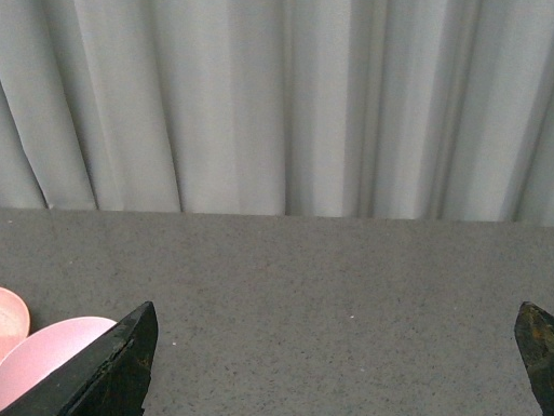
i need the depth for the bowl at (39, 361)
Tell me briefly.
Answer:
Somewhere near 16.8 in.
What is the distance between the spot at (274, 172) and the bowl at (39, 361), measured point to point? Tell me briefly.
Answer:
I'd say 16.0 in.
Estimate how far the spot at (314, 23) lies from the spot at (538, 166) in the physical scene. Tell me briefly.
Answer:
Approximately 17.0 in.
Check which of the spot at (274, 172) and the spot at (280, 290) is farther from the camera. Tell me briefly.
Answer:
The spot at (274, 172), I'd say.
how far away is the spot at (526, 357) from the camera in this shot
Tell me briefly.
Answer:
That's 3.7 in.
Estimate depth: the spot at (314, 23). Tell me briefly.
Answer:
Looks like 23.0 in.
Tell me how far it is between the spot at (294, 34) and the spot at (526, 357). Tell me briefly.
Answer:
Approximately 23.0 in.
